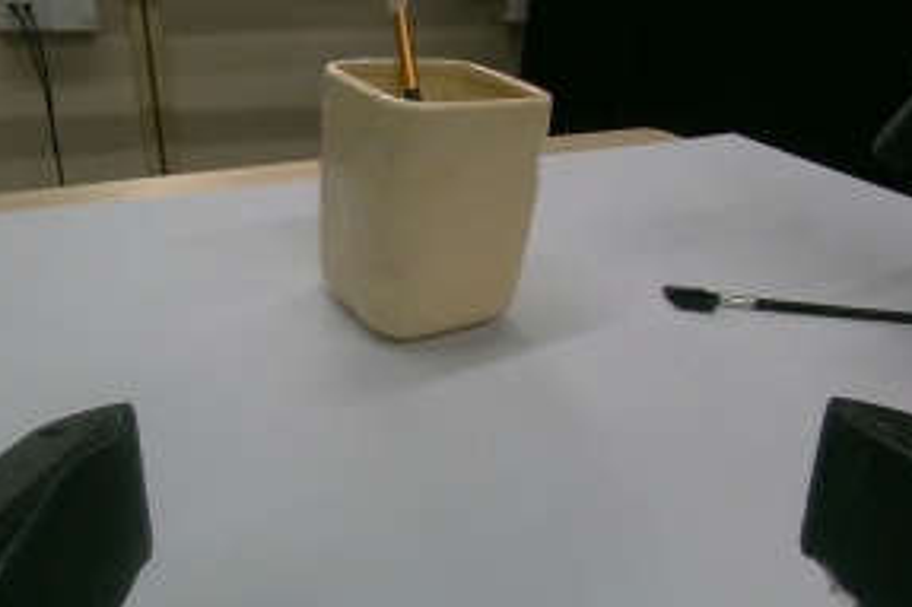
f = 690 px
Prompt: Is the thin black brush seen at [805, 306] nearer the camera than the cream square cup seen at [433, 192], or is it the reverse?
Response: the cream square cup

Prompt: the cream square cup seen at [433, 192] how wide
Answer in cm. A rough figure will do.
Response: approx. 10 centimeters

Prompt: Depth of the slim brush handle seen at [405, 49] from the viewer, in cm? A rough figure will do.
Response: approx. 32 centimeters

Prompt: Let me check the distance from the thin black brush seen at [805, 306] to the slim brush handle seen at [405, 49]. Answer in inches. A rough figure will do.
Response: approx. 10 inches

